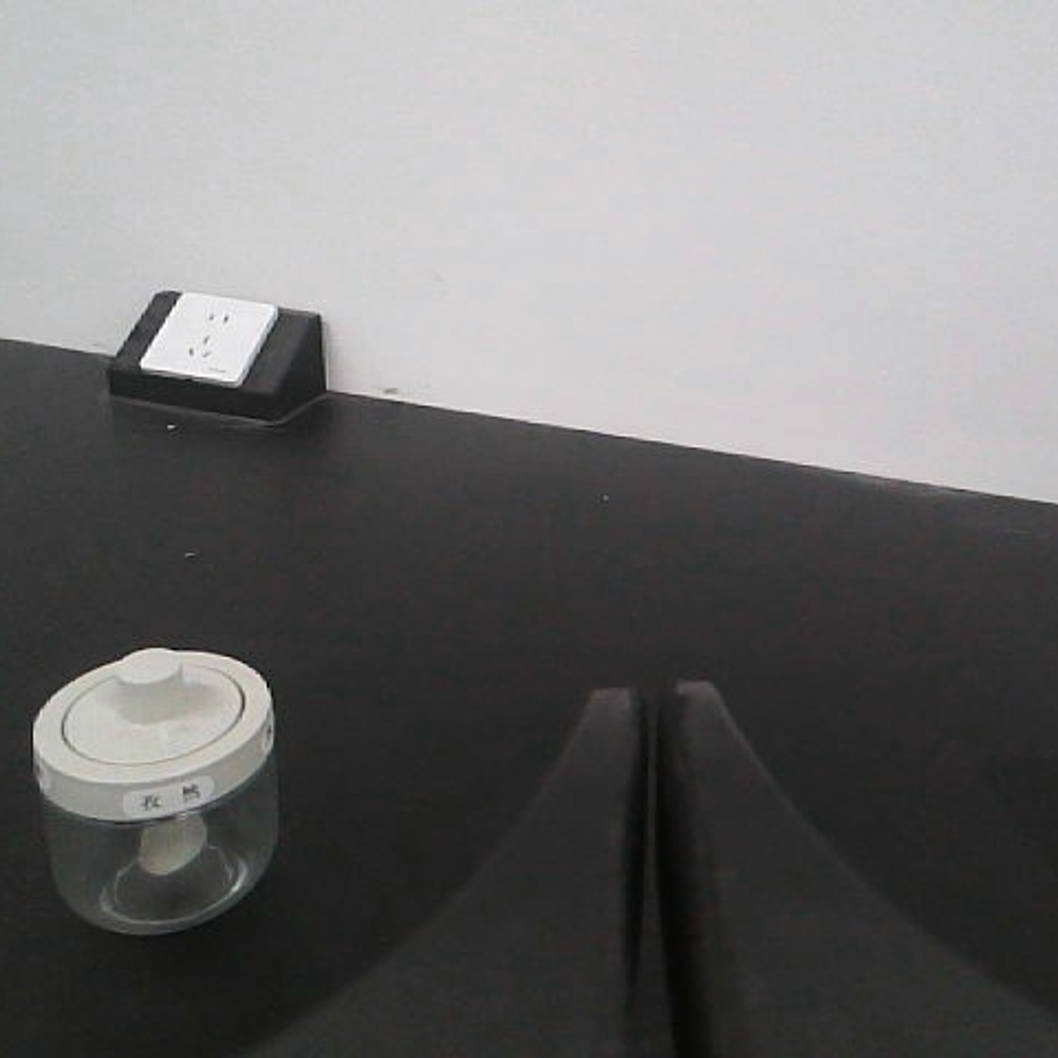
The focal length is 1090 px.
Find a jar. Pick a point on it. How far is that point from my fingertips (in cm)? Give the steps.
Where the fingertips would meet: at (643, 767), depth ≈ 12.0 cm
Jar: at (157, 787), depth ≈ 37.8 cm
Ahead = object depth - fingertip depth = 37.8 - 12.0 = 25.8 cm
Right of the fingertips ≈ -16.7 cm
Down from the fingertips ≈ 7.1 cm
Total distance = sqrt(ahead^2 + right^2 + down^2) = sqrt(25.8^2 + (-16.7)^2 + 7.1^2) = 31.5 cm
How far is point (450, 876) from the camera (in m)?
0.46
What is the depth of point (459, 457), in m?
0.84
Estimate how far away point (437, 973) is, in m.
0.07
